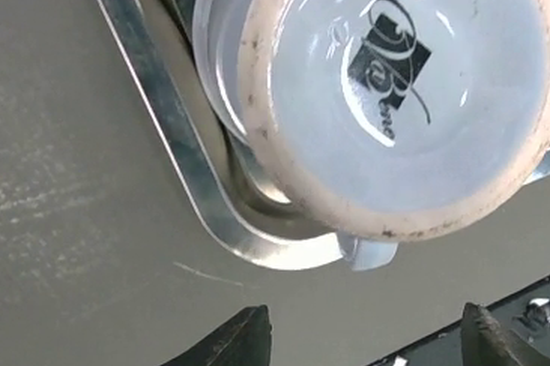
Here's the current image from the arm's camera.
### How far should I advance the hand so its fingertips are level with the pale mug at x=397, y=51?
0.016 meters.

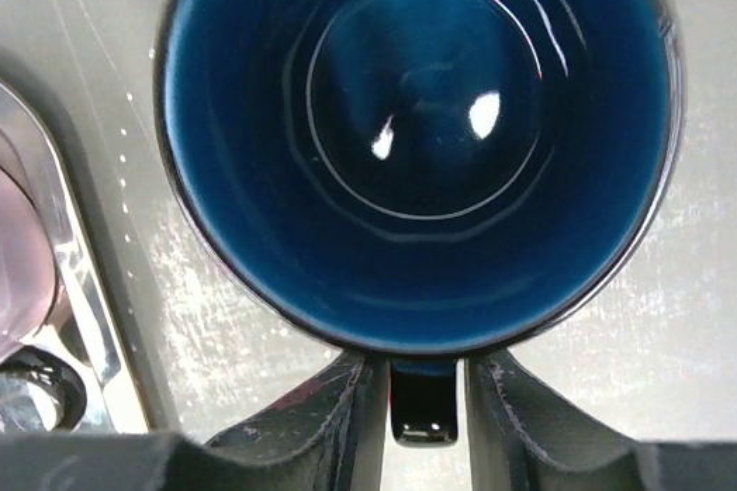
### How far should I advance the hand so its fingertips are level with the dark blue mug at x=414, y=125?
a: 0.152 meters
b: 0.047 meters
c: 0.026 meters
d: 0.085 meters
b

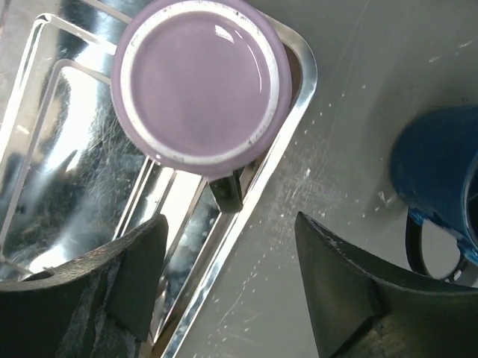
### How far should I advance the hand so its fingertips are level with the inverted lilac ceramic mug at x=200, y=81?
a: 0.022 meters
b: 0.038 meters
b

